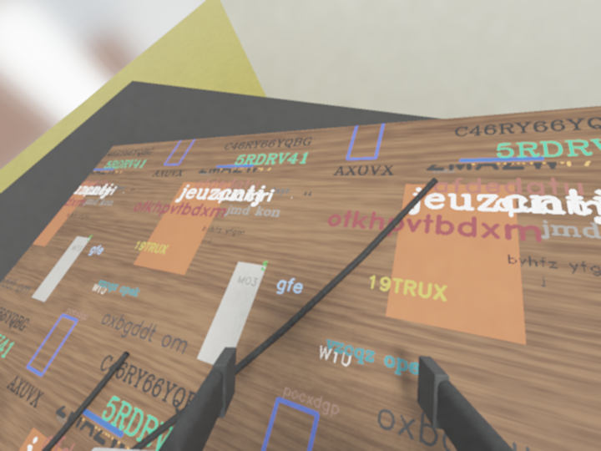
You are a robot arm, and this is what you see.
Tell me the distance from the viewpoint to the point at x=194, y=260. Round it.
22 centimeters.
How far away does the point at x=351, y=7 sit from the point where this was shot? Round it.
46 centimeters.
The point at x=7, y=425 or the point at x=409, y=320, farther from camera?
The point at x=7, y=425.
